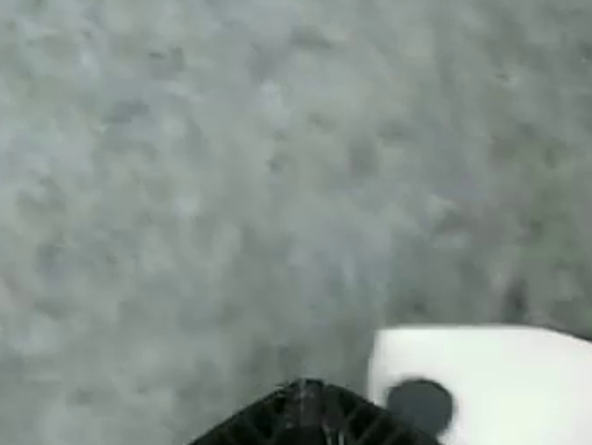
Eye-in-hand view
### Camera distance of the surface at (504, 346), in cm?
11.9 centimeters.

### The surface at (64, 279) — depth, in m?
0.120 meters.

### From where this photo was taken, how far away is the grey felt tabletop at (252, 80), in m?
0.128 meters.

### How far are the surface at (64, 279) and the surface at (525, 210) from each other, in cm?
7.2 centimeters.

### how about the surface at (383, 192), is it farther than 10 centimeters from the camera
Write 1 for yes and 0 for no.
1

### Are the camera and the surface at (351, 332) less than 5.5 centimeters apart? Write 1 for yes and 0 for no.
0

